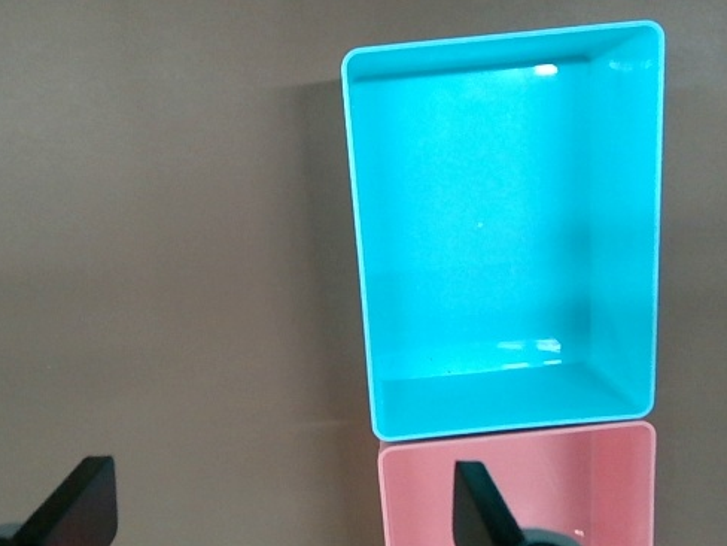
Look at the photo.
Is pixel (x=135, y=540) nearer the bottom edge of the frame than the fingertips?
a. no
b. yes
b

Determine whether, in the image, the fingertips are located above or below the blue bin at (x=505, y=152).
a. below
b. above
a

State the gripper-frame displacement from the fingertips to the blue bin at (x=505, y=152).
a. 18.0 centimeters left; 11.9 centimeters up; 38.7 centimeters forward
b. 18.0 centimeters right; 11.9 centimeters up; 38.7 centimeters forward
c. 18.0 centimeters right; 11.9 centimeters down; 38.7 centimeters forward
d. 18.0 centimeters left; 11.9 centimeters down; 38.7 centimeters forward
b

